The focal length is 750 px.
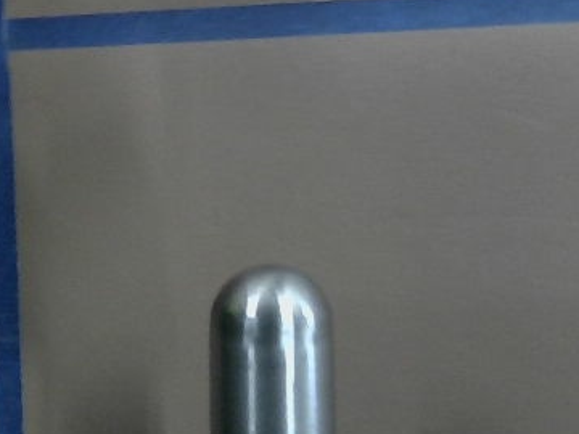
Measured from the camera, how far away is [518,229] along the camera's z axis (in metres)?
0.21

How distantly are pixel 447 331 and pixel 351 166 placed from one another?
0.05m

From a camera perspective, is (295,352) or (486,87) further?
(486,87)

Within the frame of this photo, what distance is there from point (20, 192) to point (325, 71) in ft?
0.31

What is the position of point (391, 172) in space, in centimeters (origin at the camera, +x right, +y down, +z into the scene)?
(2.8, -1.2, 20.8)

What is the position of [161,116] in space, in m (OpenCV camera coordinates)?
(-0.036, -0.028, 0.209)

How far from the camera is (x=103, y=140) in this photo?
0.688ft

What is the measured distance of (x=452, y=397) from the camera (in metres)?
0.21

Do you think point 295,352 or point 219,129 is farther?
point 219,129

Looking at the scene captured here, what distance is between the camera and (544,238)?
20.8cm

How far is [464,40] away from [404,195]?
0.148ft

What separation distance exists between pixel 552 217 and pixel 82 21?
5.55 inches

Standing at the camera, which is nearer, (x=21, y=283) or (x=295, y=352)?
(x=295, y=352)

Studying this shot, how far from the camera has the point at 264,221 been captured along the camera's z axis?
210 mm

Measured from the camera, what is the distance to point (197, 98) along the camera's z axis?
0.683ft

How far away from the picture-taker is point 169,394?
213 mm

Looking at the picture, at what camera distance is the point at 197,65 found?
0.21m

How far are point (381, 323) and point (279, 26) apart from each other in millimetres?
87

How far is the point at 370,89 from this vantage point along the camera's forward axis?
8.15 inches

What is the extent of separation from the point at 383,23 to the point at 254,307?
99 millimetres

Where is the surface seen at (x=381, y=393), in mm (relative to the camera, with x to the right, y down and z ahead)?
(25, 48, 211)
